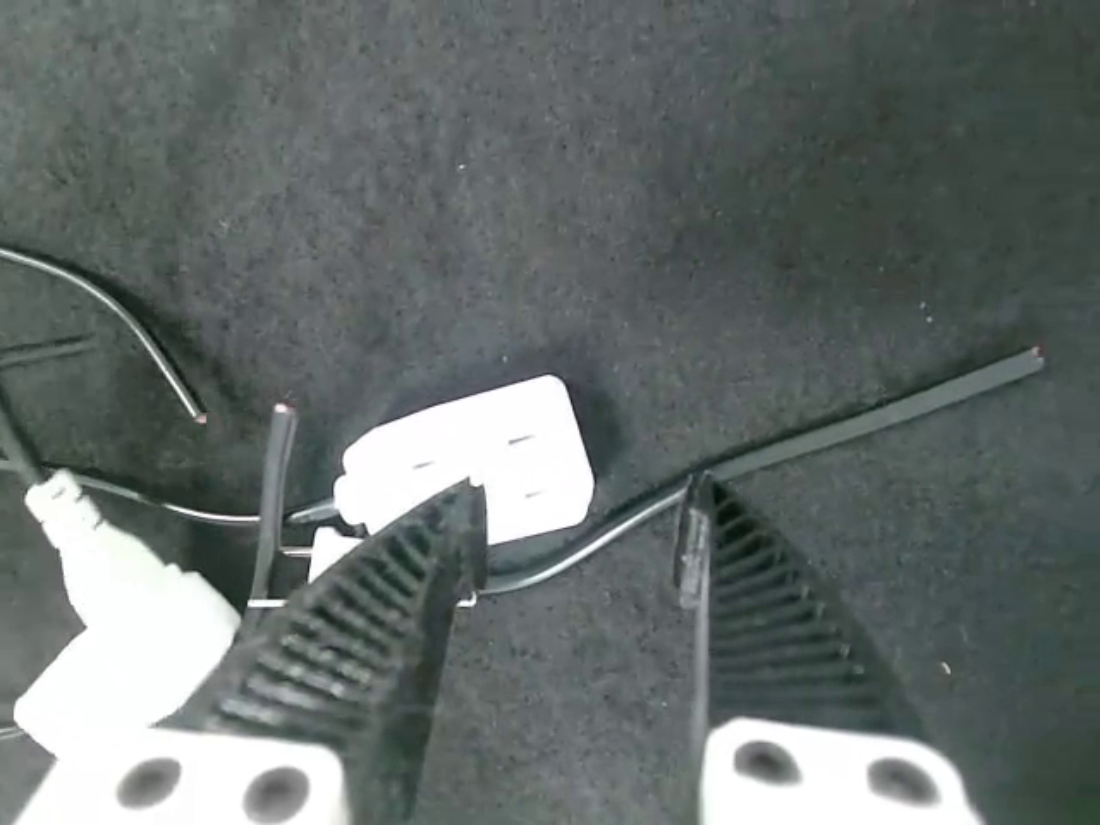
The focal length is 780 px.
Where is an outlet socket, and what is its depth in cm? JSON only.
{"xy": [473, 454], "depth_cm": 15.9}
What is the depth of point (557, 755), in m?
0.191
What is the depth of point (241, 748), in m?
0.077
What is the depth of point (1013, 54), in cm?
14.3
